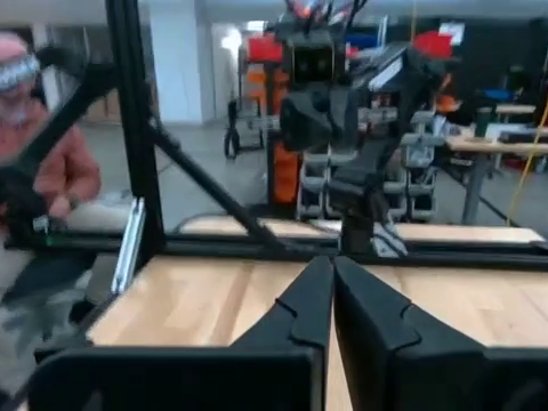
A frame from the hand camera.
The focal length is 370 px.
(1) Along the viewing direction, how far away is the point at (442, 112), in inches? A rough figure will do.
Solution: 83 in.
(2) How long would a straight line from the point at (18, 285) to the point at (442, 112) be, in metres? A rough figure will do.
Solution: Estimated: 2.18 m.
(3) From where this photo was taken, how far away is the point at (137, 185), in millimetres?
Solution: Around 616 mm.
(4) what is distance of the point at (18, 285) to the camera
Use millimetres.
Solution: About 1298 mm.
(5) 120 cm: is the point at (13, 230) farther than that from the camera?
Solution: No
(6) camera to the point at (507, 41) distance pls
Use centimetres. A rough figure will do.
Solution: I'd say 401 cm.
